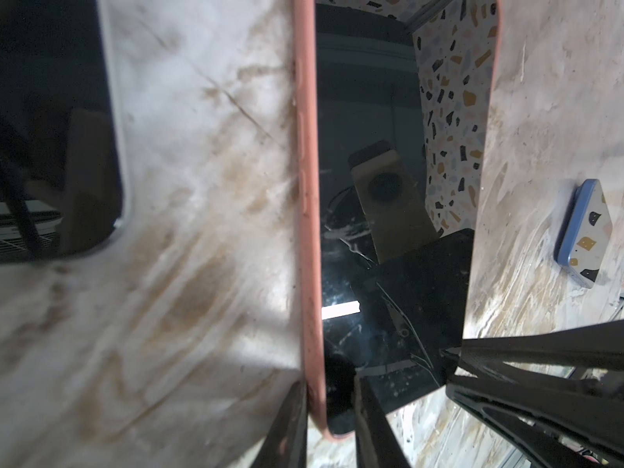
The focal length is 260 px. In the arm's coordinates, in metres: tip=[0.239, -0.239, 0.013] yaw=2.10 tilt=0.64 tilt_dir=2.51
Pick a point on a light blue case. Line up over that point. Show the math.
Light blue case: pixel (585, 242)
Going straight down, the gripper lands at: (326, 398)
Gap right in the picture ≈ 0.270 m
Gap up in the picture ≈ 0.022 m
Picture right, in the arm's axes = (cos(yaw), sin(yaw)) = (cos(2.10), sin(2.10)) = (-0.505, 0.863)
Picture up, in the arm's axes = (-sin(yaw), cos(yaw)) = (-0.863, -0.505)
Move = gap right · picture right + gap up · picture up = 0.270 · (-0.505, 0.863) + 0.022 · (-0.863, -0.505) = (-0.155, 0.222) m
Goal = tip + move = (0.239, -0.239) + (-0.155, 0.222) = (0.084, -0.017) m
Distance to move = √((-0.155)² + 0.222²) = 0.271 m
Lined up to begin with (within 0.02 m)? 0.271 ≥ 0.02, so no
